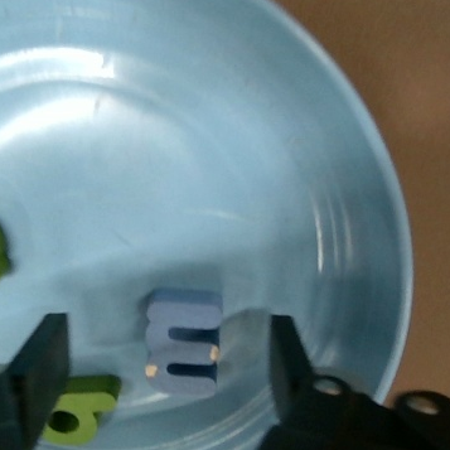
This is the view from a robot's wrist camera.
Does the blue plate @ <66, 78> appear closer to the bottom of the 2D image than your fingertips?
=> no
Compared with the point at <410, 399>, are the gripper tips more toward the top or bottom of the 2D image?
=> top
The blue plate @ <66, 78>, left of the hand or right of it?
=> left
